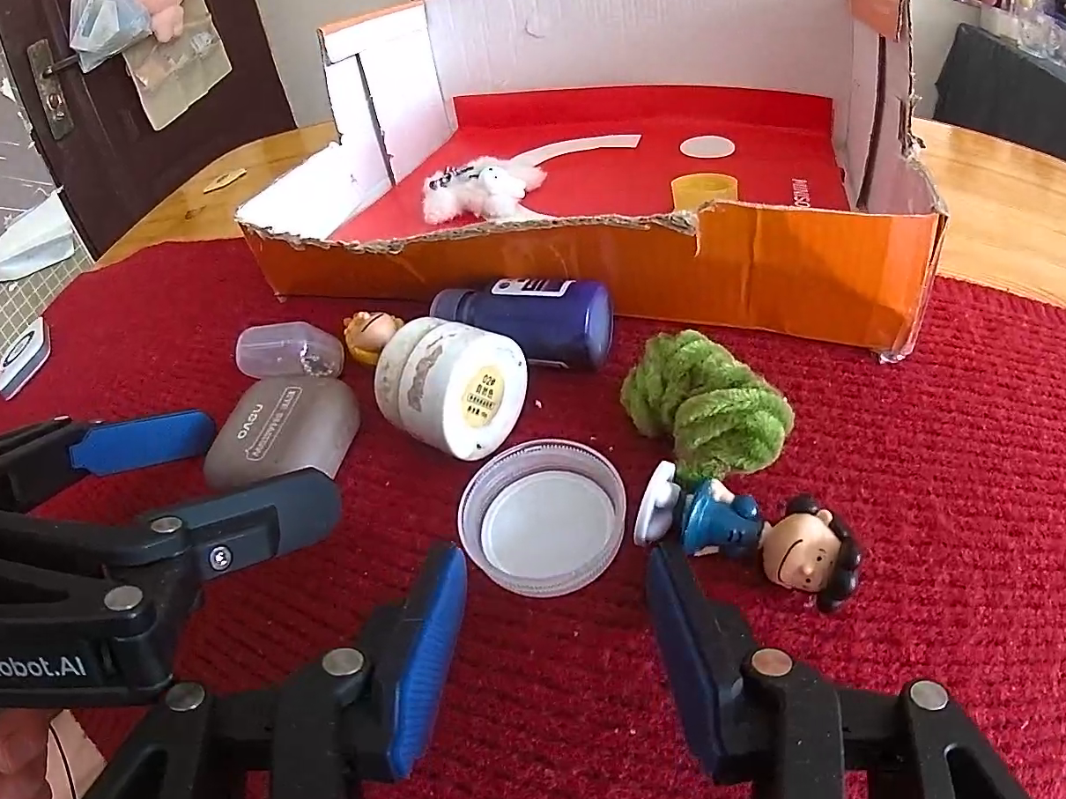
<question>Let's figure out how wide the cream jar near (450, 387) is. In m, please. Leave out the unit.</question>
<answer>0.043</answer>
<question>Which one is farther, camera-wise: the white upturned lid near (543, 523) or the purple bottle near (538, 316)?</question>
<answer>purple bottle</answer>
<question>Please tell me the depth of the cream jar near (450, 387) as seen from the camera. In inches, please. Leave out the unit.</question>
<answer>5.3</answer>
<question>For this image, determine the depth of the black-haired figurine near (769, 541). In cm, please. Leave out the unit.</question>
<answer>11.0</answer>
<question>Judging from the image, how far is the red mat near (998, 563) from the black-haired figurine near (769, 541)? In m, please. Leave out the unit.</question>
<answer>0.073</answer>
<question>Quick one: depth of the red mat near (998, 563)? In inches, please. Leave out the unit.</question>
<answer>4.1</answer>
